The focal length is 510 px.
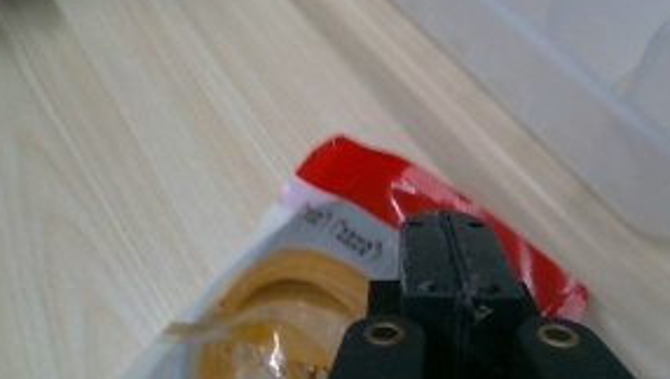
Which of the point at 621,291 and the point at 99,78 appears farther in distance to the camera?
the point at 99,78

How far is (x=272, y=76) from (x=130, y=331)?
10.1cm

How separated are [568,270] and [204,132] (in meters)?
0.132

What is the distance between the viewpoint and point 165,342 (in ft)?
0.489

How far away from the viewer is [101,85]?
8.59 inches

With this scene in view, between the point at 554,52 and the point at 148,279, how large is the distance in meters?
0.135

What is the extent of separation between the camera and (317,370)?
11.8 cm

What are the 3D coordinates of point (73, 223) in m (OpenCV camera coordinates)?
(-0.089, 0.012, 0.186)

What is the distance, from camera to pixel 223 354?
0.132 m

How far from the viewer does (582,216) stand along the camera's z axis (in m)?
0.140

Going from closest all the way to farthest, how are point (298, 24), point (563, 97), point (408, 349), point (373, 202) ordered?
point (408, 349), point (563, 97), point (373, 202), point (298, 24)

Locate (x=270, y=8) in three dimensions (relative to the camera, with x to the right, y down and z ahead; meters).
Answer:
(-0.026, -0.074, 0.216)

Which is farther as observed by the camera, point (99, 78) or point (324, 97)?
point (99, 78)

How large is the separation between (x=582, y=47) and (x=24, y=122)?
0.702 feet

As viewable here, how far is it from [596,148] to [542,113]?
0.83 inches

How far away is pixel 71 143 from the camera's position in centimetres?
20.6

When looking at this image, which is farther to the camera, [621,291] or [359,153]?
[359,153]

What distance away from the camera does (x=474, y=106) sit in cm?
16.8

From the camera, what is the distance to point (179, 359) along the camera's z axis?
0.140 metres

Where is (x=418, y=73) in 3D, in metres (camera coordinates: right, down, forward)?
(0.030, -0.041, 0.180)

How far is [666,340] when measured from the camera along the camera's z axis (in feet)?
0.390

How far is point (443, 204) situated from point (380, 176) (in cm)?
2.0

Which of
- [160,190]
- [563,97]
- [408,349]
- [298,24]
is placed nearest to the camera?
[408,349]
